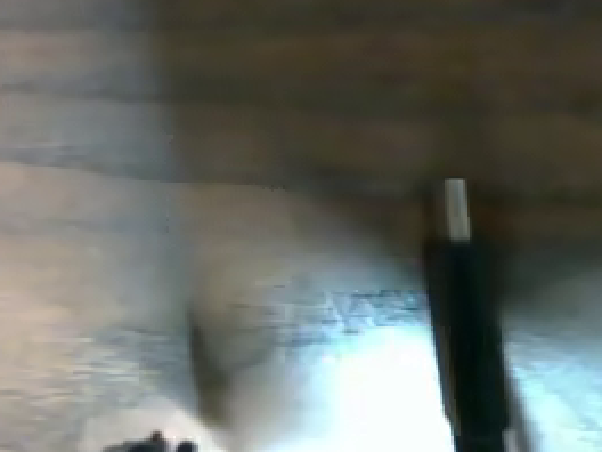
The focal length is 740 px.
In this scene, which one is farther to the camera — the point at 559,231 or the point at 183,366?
the point at 183,366

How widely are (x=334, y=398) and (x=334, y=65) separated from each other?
0.047 m

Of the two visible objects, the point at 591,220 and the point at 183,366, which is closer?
the point at 591,220

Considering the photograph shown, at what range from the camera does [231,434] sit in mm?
112

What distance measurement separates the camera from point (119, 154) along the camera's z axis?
9.7cm

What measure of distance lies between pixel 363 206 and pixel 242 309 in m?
0.023

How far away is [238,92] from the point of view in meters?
0.090

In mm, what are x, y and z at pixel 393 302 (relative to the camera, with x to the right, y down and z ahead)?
(12, 10, 97)

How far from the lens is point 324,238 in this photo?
0.312 feet

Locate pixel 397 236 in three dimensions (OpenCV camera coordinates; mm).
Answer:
(12, 1, 93)

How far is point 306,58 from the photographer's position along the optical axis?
0.284ft

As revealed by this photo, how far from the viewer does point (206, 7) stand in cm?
8.7

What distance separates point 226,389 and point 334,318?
0.066ft

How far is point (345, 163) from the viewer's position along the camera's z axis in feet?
0.297

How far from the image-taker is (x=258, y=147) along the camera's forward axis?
9.2 cm

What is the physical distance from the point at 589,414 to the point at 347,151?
4.9 cm
